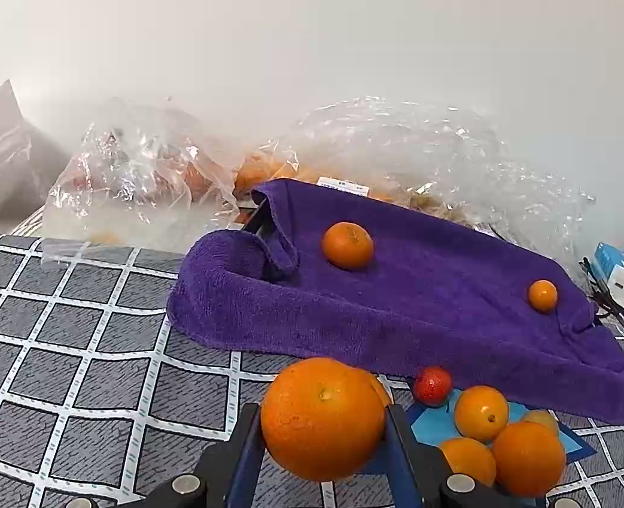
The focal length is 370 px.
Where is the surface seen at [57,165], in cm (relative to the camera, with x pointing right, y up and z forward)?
(-40.0, 16.1, 47.4)

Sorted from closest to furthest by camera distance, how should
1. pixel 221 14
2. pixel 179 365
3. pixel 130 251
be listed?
pixel 179 365, pixel 130 251, pixel 221 14

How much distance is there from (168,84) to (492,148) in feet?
1.465

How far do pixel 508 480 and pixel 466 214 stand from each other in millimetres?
322

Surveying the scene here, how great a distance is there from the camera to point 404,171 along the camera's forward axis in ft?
1.442

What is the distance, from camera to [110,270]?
8.87 inches

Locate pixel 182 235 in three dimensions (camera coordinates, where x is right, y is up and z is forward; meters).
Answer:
(-0.102, 0.017, 0.279)

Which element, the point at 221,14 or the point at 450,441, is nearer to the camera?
the point at 450,441

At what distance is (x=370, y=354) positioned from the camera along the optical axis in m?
0.191

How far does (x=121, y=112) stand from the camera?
13.38 inches

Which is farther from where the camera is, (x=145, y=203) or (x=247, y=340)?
(x=145, y=203)

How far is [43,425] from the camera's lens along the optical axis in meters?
0.122

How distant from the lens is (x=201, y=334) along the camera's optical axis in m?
0.191

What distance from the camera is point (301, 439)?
9.2 cm

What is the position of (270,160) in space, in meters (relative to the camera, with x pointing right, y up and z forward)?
(-0.047, 0.108, 0.415)

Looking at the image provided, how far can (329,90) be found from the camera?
1.484 feet

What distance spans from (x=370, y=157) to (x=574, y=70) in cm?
37.8

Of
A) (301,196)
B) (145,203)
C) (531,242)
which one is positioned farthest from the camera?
(531,242)

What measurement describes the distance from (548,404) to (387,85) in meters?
0.414

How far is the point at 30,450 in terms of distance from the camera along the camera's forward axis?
0.357ft

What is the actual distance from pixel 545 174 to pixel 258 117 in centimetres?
38.8

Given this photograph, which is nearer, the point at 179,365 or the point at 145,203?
the point at 179,365

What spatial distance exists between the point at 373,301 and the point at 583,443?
0.184m
